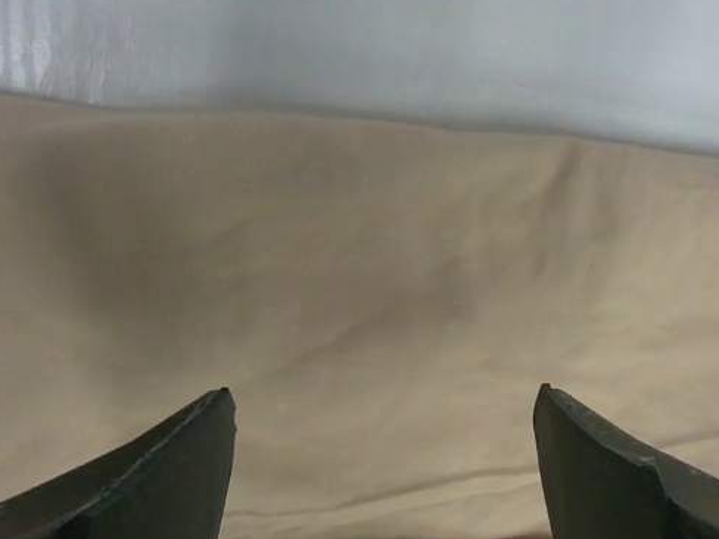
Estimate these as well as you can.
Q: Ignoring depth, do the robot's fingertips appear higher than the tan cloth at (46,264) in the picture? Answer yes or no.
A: no
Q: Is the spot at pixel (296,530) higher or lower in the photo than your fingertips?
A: lower
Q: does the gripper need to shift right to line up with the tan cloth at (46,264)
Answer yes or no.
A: no
